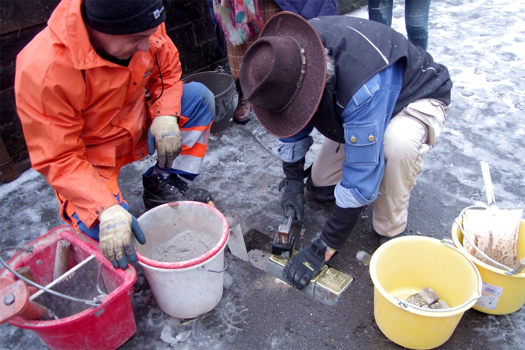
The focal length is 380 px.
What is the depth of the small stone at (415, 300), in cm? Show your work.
Edge pixels: (412, 294), (421, 307)
Actual span ≈ 7.4 cm
Span in pixels = √((421 - 412)² + (307 - 294)²) = 16 px
Depth = focal length × actual span / span in pixels = 380 × 7.4 / 16 = 175.8 cm
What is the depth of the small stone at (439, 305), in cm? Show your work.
Edge pixels: (429, 307), (448, 305)
Actual span ≈ 9.2 cm
Span in pixels = √((448 - 429)² + (307 - 305)²) = 19 px
Depth = focal length × actual span / span in pixels = 380 × 9.2 / 19 = 184.0 cm
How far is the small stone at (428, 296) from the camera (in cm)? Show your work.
Edge pixels: (423, 288), (434, 303)
Actual span ≈ 8.9 cm
Span in pixels = √((434 - 423)² + (303 - 288)²) = 19 px
Depth = focal length × actual span / span in pixels = 380 × 8.9 / 19 = 178.0 cm
